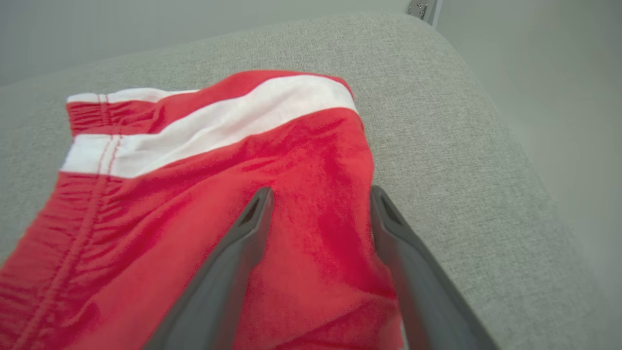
Who is nearer to the camera, the spot at pixel column 228, row 289 or the spot at pixel column 512, row 273? the spot at pixel column 228, row 289
Identify the one closer to the camera: the spot at pixel column 250, row 222 or the spot at pixel column 443, row 292. the spot at pixel column 443, row 292
distance the spot at pixel column 228, row 289 and the spot at pixel column 250, row 222 24 mm
